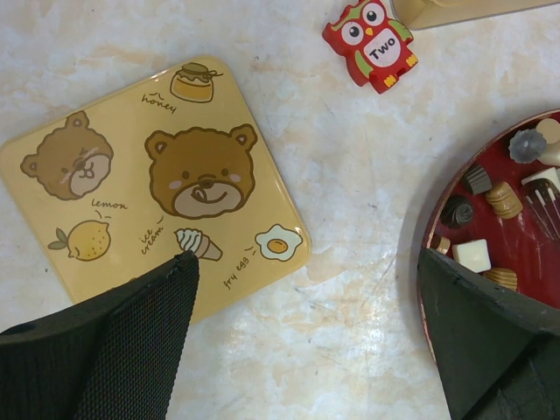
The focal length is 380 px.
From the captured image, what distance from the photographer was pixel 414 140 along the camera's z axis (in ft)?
1.046

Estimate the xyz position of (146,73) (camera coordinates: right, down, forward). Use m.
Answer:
(-0.102, -0.105, 0.297)

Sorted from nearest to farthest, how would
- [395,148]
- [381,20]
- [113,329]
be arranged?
[113,329], [381,20], [395,148]

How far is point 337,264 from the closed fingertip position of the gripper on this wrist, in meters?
0.179

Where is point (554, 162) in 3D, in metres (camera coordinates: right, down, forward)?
(0.239, -0.042, 0.309)

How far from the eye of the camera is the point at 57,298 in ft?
0.996

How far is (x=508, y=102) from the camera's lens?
1.062 ft

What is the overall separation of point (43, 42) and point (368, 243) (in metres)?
0.296

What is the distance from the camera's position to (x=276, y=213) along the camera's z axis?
301 mm

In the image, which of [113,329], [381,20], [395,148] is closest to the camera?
[113,329]

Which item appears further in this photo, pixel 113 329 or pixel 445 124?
pixel 445 124

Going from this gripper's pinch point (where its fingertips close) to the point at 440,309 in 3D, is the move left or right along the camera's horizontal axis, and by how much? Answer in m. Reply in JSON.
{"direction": "right", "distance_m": 0.041}

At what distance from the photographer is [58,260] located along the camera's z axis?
289 millimetres

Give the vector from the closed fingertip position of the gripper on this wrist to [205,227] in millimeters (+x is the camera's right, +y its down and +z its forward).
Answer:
(-68, -6, 148)

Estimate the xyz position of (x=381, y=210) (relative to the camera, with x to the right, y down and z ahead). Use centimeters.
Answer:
(8.8, 0.0, 32.1)

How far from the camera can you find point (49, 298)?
0.995ft

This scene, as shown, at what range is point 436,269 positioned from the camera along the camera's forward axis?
12.3 centimetres

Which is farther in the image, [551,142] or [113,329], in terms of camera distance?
[551,142]

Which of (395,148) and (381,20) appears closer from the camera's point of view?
(381,20)

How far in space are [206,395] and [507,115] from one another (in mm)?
360

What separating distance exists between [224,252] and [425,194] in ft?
0.586

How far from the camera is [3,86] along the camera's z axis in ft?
0.952

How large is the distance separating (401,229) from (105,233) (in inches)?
9.37

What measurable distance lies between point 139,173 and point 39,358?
0.240 metres

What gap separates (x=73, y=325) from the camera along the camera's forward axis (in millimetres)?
78

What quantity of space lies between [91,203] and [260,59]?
0.169 metres

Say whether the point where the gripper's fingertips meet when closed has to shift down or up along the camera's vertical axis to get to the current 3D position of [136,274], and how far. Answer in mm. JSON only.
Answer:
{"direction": "down", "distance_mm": 29}
